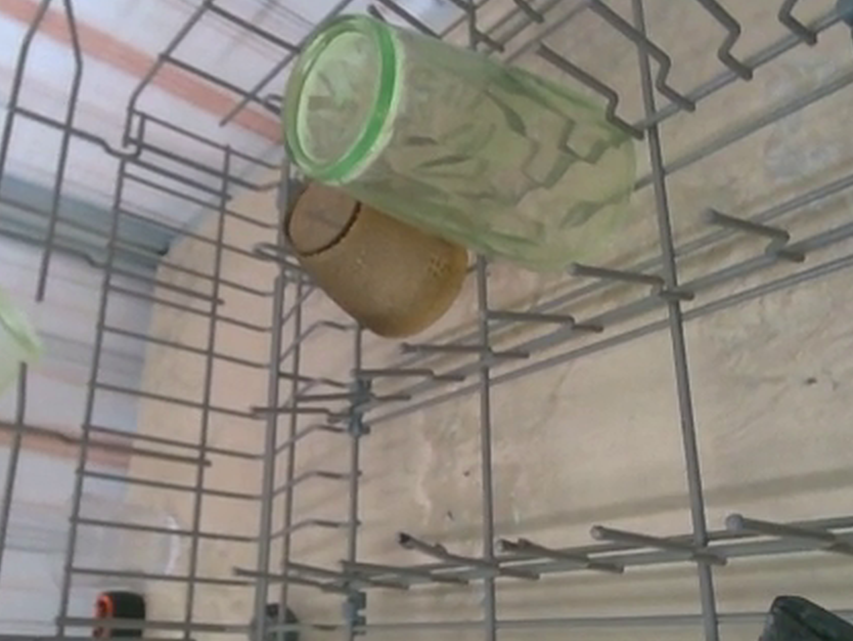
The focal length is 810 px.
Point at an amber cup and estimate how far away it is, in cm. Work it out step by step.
Pixel: (367, 263)
Endpoints: (284, 228), (451, 305)
Span in pixels = sqrt((451 - 284)^2 + (305 - 228)^2) = 184 px
Real span: about 9.5 cm
Depth = focal length * real span / span in pixels = 810 * 9.5 / 184 = 41.8 cm
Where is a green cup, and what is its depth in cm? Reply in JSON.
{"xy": [459, 121], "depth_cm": 29.1}
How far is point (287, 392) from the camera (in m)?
0.636
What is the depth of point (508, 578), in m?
0.408
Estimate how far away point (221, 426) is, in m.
0.719
